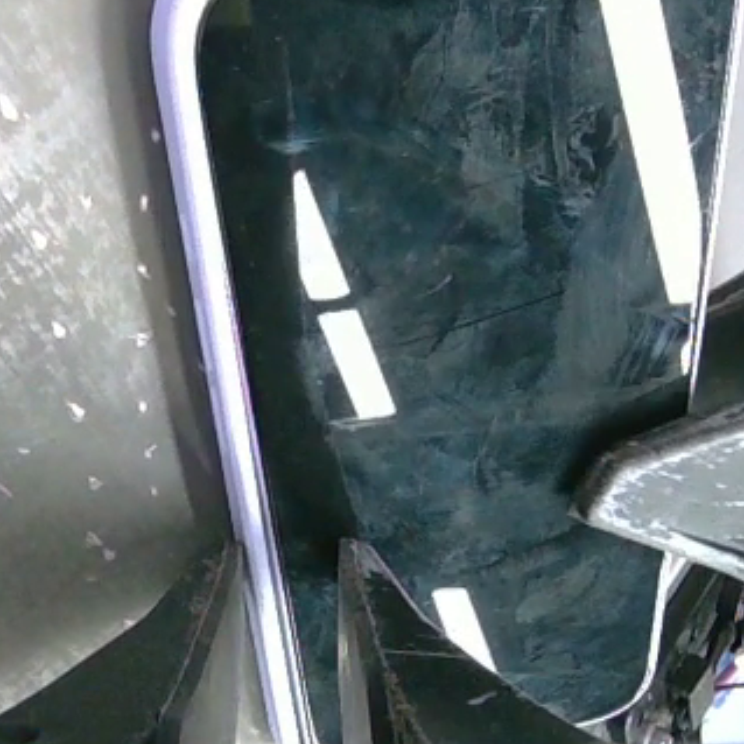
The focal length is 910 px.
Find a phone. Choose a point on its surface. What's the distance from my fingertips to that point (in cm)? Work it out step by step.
Where the fingertips would meet: at (286, 567), depth ≈ 14.9 cm
Phone: at (446, 103), depth ≈ 12.0 cm
Ahead = object depth - fingertip depth = 12.0 - 14.9 = -2.9 cm
Right of the fingertips ≈ 2.1 cm
Down from the fingertips ≈ -6.5 cm
Straight-line distance = √(ahead² + right² + down²) = √((-2.9)² + 2.1² + (-6.5)²) = 7.4 cm
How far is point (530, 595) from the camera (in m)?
0.164
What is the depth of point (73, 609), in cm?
13.3
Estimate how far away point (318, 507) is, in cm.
14.6
